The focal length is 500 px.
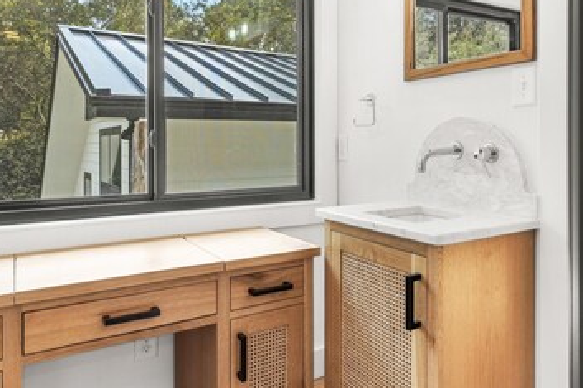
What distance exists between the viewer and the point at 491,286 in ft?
4.99

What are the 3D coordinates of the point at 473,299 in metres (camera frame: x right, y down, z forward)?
(0.56, 0.32, 1.48)

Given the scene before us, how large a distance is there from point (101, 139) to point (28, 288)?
84cm

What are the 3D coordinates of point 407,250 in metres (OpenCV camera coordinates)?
(0.36, 0.17, 1.52)

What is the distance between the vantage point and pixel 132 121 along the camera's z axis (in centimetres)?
233

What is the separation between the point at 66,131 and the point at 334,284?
1.30 metres

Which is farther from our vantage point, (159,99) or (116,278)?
(159,99)

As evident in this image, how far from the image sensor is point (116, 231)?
2228 millimetres

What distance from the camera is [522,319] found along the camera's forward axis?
160cm

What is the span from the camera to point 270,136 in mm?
2662

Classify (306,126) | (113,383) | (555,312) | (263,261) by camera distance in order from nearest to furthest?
(555,312) → (263,261) → (113,383) → (306,126)

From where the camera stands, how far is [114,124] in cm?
229

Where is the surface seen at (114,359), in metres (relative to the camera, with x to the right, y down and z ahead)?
(-0.71, 0.67, 2.26)

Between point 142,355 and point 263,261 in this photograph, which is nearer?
point 263,261

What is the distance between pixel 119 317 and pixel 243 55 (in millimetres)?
1407

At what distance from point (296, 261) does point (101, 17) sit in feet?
4.46

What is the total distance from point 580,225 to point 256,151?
1618 mm

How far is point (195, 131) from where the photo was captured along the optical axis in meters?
2.47

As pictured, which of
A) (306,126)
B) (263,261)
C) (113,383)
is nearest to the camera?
(263,261)

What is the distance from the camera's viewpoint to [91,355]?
2.21m

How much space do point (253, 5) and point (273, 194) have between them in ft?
3.23

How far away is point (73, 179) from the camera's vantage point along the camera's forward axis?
225 cm

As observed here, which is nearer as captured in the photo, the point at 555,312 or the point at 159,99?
the point at 555,312
